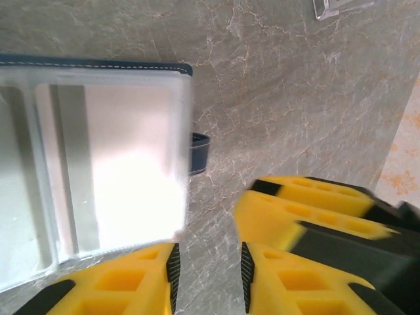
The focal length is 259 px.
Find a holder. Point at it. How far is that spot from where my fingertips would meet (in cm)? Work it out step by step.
Where the fingertips would meet: pixel (210, 253), depth ≈ 9.4 cm
Holder: pixel (98, 164), depth ≈ 12.2 cm
Forward = object depth − fingertip depth = 12.2 − 9.4 = 2.8 cm
Right of the fingertips ≈ -5.3 cm
Down from the fingertips ≈ -3.2 cm
Straight-line distance = √(forward² + right² + down²) = √(2.8² + (-5.3)² + (-3.2)²) = 6.8 cm
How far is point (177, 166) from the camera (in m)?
0.15
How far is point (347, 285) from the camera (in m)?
0.06
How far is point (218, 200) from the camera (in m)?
0.21
